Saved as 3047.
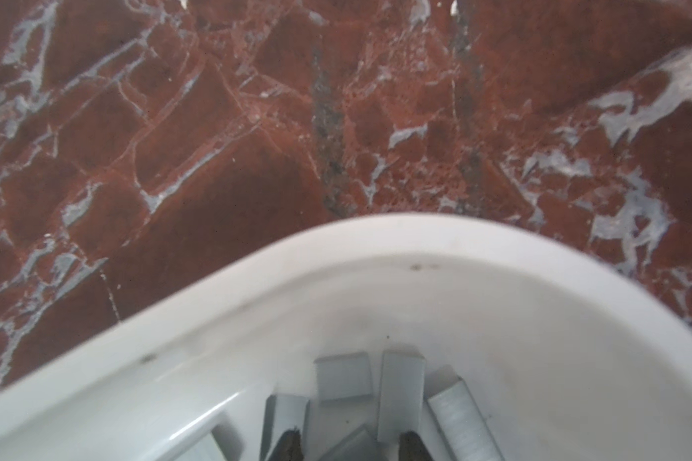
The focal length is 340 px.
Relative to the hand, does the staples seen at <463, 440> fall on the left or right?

Right

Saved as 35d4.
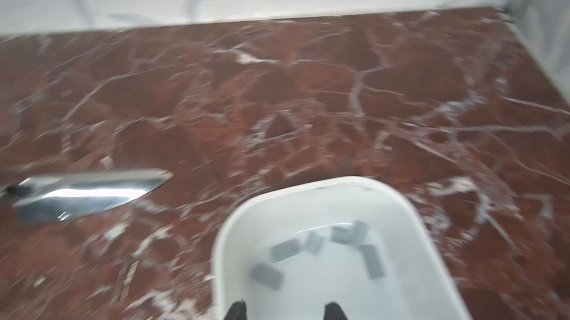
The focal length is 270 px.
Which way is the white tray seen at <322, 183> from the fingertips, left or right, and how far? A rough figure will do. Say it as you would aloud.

Right: thirty-seven millimetres

